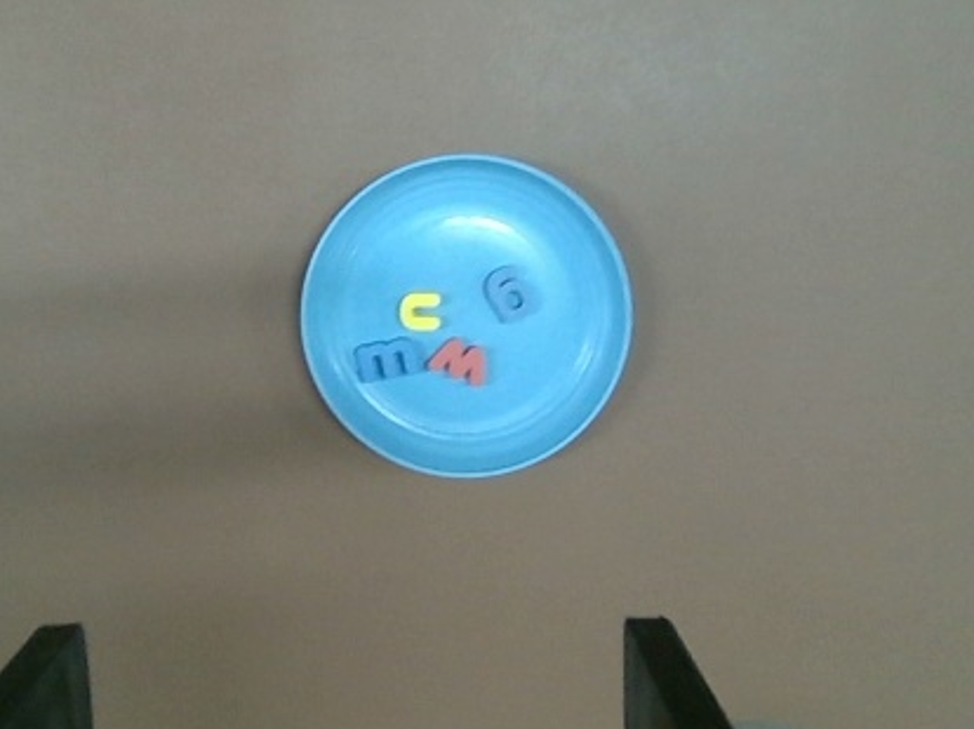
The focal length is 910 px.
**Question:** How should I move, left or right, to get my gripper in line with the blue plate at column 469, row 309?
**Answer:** right

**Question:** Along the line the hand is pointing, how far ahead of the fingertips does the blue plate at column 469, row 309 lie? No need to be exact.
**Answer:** 0.40 m

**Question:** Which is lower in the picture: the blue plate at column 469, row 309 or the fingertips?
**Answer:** the fingertips

